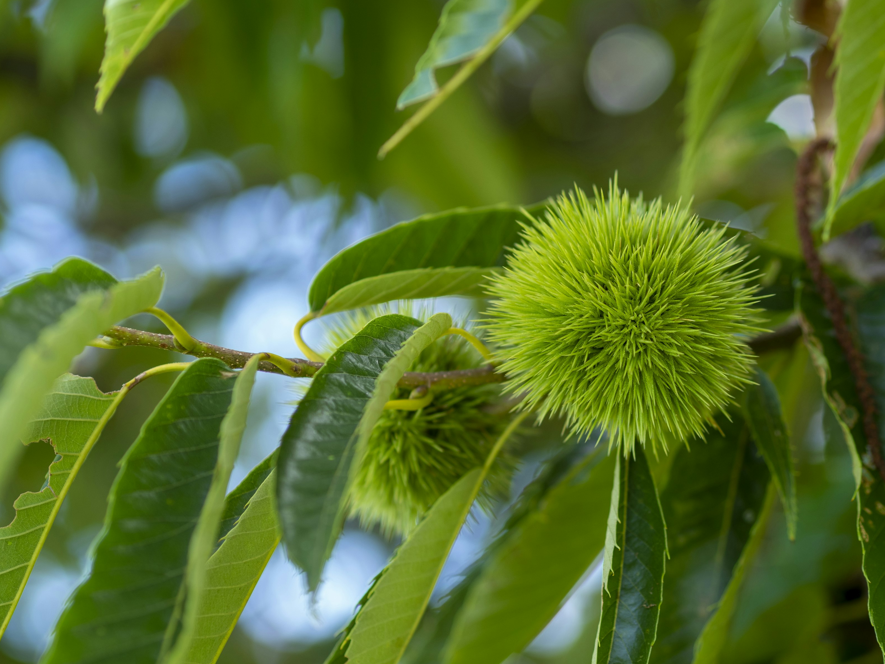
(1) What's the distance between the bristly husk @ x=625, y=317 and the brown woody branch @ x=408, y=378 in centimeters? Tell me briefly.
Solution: About 5.1 centimeters.
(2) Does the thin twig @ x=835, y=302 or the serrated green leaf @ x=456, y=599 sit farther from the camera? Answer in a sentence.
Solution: The serrated green leaf sits farther back.
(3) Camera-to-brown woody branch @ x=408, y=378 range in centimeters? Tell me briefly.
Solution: 25.3 centimeters, roughly.
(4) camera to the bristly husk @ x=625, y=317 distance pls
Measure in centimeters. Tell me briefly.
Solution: Approximately 25.3 centimeters.
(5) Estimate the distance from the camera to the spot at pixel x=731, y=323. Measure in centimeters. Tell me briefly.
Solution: About 25.3 centimeters.
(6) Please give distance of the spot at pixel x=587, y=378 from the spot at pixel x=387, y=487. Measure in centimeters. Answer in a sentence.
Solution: They're about 6.7 centimeters apart.
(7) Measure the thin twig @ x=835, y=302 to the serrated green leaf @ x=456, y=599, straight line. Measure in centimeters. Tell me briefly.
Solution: roughly 14.0 centimeters
